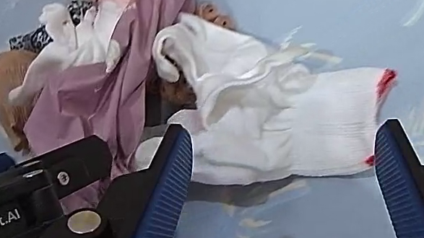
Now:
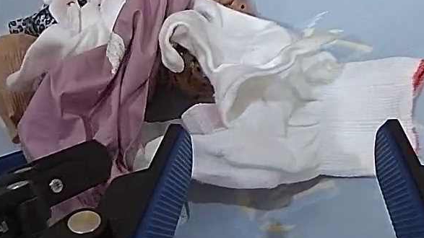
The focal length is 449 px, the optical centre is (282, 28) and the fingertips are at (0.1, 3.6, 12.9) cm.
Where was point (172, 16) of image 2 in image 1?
[163, 30]
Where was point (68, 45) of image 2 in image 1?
[66, 60]
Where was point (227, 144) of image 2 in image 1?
[207, 145]
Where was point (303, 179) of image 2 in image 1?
[276, 177]
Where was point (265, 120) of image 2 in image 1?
[242, 125]
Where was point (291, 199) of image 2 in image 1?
[267, 197]
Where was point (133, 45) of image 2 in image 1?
[130, 49]
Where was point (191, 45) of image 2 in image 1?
[177, 56]
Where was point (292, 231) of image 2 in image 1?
[268, 227]
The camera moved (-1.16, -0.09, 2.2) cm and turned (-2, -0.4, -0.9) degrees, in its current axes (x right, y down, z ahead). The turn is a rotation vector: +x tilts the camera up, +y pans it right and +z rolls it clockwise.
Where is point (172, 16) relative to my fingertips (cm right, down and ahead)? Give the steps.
Same point in image 1: (163, 30)
Lens distortion: too large to triangulate
Estimated depth ≈ 21.7 cm
Right of the camera = (x − centre x) × depth / focal length = (172 − 282) × 21.7 / 449 = -5.3 cm
Down from the camera = (y − centre y) × depth / focal length = (16 − 28) × 21.7 / 449 = -0.6 cm
Offset = (right, down, depth) − fingertips = (-5.3, -0.6, 21.7) − (0.1, 3.6, 12.9) = (-5.4, -4.2, 8.8) cm
Between the fingers? no
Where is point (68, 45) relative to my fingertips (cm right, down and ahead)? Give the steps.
Same point in image 1: (66, 60)
Lens distortion: too large to triangulate
Estimated depth ≈ 22.3 cm
Right of the camera ≈ -11.6 cm
Down from the camera ≈ 1.0 cm
Offset = (right, down, depth) − fingertips = (-11.6, 1.0, 22.3) − (0.1, 3.6, 12.9) = (-11.7, -2.6, 9.4) cm
Between the fingers? no
